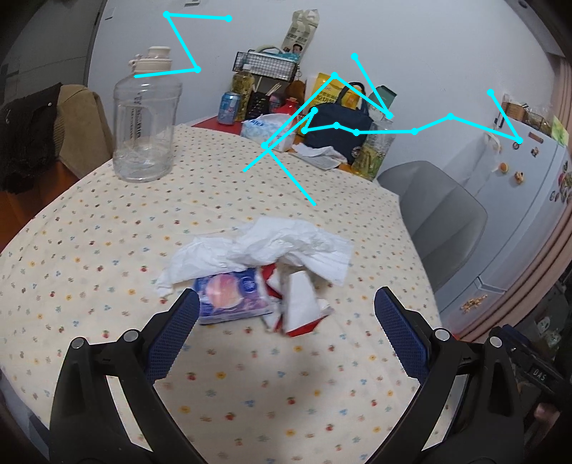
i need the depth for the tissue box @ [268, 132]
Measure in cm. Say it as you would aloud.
Fifty-six centimetres.
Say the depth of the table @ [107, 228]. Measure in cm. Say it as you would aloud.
Twenty-two centimetres.
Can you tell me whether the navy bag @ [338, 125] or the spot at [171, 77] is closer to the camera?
The spot at [171, 77].
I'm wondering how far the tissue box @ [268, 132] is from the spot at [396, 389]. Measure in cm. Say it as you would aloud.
Sixty-one centimetres.
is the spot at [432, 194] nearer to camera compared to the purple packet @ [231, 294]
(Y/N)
N.
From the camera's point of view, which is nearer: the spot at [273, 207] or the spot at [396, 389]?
The spot at [396, 389].
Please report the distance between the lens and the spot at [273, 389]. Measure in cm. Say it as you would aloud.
Fifteen centimetres.
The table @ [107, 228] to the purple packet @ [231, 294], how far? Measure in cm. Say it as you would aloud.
Nineteen centimetres.
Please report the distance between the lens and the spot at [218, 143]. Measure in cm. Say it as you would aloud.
Fifty-two centimetres.
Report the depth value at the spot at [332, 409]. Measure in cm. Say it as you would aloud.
Fifteen centimetres.
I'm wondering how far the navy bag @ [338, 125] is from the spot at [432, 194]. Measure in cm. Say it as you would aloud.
Forty-three centimetres.
